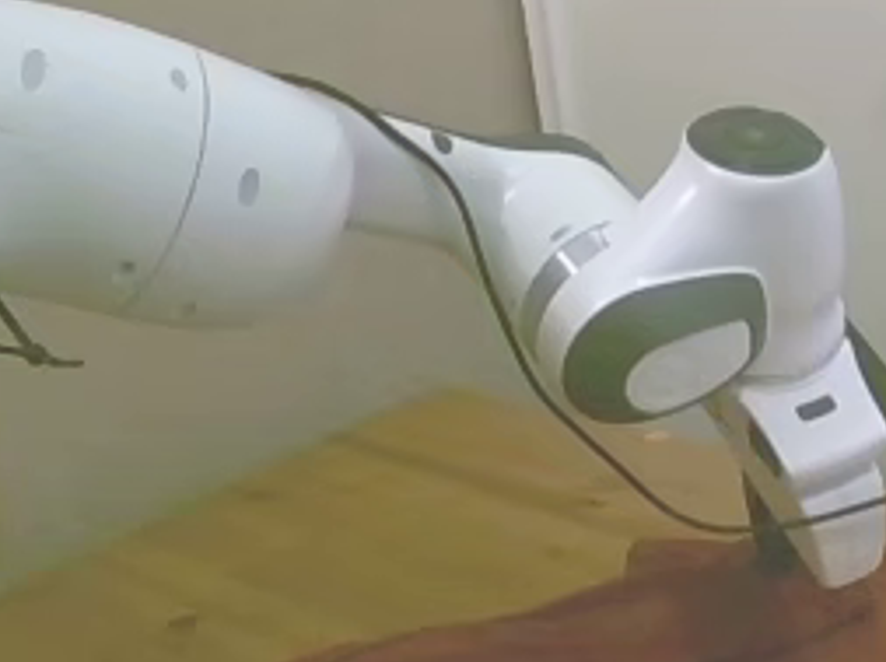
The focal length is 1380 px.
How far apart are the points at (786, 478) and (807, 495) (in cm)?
2.0
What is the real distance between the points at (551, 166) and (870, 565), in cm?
28.1
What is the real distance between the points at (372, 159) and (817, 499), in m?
0.29
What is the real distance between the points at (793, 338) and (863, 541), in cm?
12.2
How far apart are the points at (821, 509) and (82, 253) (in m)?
0.41
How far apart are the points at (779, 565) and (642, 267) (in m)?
0.31
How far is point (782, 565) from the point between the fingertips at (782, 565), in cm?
1.7
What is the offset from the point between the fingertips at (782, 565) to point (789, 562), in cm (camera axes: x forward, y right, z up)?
-1.6, 0.3, 0.6
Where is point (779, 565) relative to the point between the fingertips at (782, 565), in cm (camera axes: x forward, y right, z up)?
-1.9, -0.4, 0.4
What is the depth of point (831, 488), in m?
0.73
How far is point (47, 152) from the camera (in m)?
0.46
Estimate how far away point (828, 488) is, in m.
0.73
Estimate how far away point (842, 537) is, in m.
0.74
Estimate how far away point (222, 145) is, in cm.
49.2
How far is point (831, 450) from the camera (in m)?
0.72
